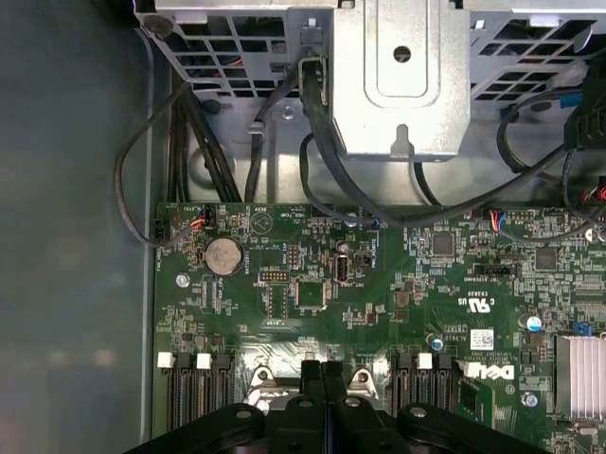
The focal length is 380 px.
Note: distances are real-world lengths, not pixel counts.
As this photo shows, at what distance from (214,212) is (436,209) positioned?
125 mm

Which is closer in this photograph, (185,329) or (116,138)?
(116,138)

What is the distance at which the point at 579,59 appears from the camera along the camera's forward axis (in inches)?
6.57

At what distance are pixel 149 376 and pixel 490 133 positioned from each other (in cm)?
24.4

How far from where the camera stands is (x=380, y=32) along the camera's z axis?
0.431 feet

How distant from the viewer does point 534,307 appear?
8.17 inches

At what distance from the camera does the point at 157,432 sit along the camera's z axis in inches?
8.20

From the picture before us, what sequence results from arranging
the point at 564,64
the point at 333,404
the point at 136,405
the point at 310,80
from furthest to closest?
the point at 136,405
the point at 564,64
the point at 310,80
the point at 333,404

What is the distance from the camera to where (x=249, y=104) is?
22.9 cm

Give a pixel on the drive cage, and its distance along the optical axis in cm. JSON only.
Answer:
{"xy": [401, 76], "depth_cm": 13.1}

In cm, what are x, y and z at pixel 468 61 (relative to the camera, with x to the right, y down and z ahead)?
(5.9, -6.0, 13.1)

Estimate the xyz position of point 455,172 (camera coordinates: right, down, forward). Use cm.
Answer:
(9.3, -3.5, 22.4)

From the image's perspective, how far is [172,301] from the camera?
0.695 ft

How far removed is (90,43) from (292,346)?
17.3 cm

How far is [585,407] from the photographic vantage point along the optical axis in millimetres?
197

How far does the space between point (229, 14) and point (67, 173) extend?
0.085 m

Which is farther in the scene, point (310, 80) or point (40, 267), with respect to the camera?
point (310, 80)

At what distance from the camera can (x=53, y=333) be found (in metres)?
0.132
